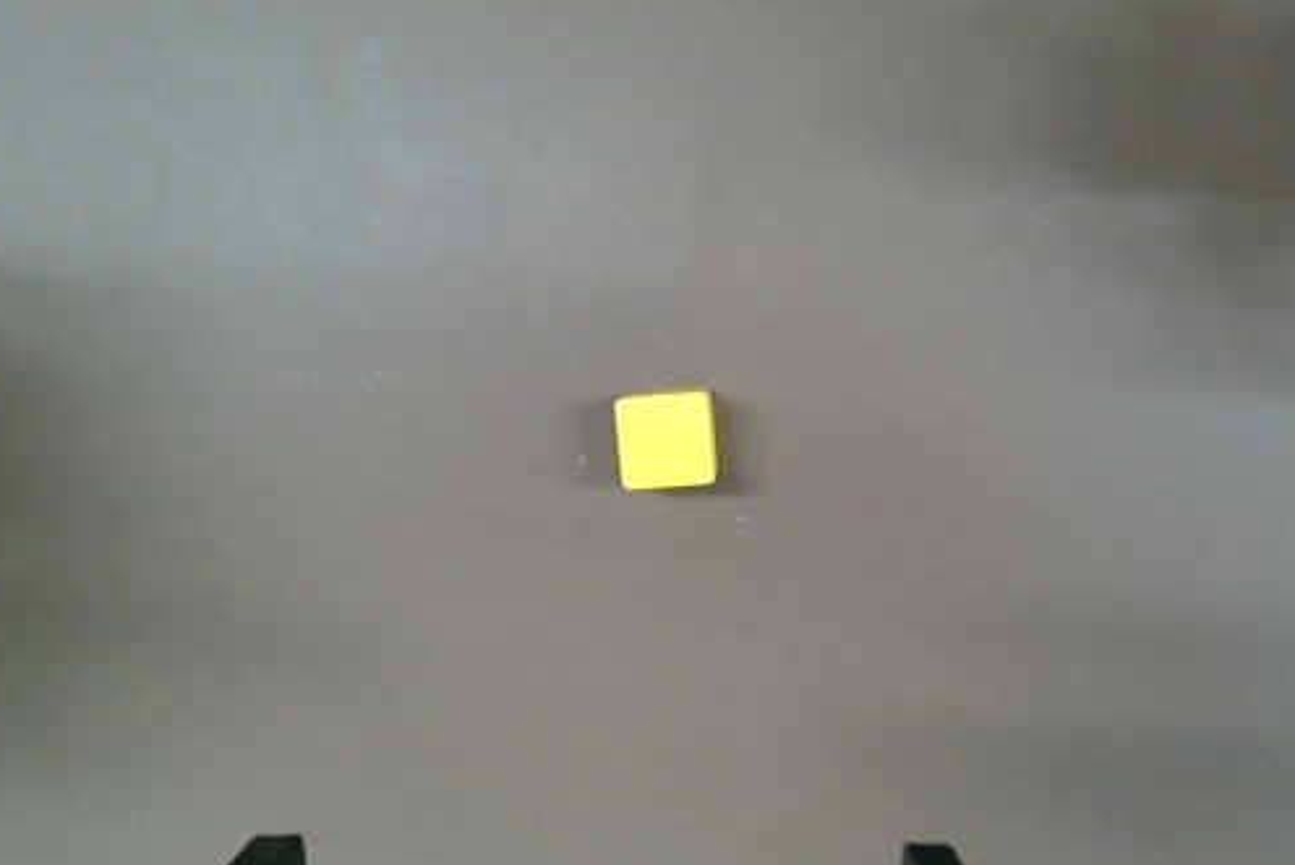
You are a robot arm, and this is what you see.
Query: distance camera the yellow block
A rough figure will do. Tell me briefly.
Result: Roughly 538 millimeters from the viewpoint.
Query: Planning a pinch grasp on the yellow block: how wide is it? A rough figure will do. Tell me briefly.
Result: 50 millimeters or so.
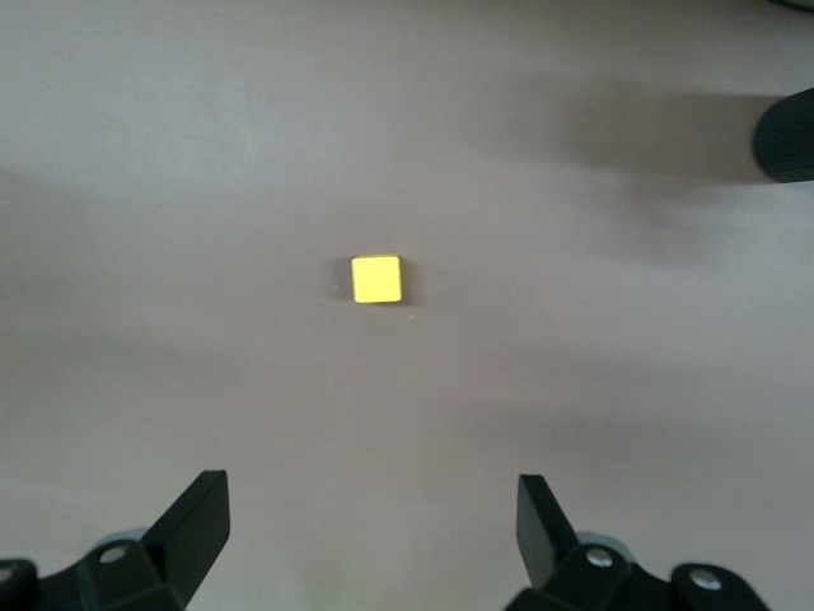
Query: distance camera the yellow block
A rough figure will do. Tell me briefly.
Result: Roughly 542 millimeters from the viewpoint.
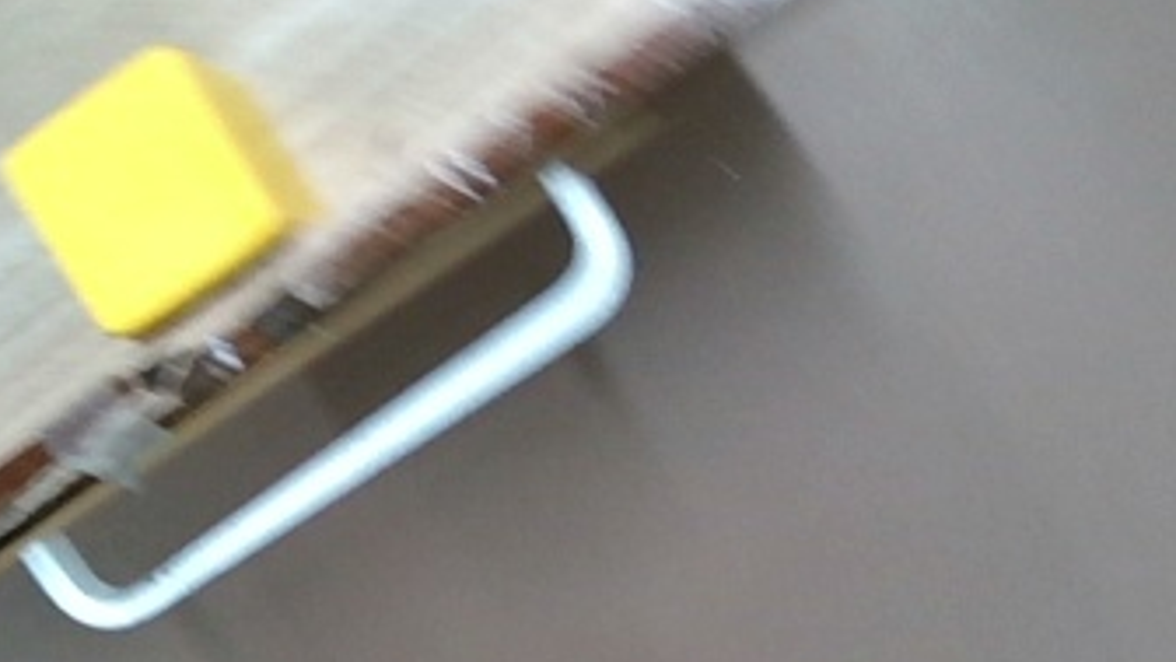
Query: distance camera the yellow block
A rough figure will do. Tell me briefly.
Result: Roughly 303 millimeters from the viewpoint.
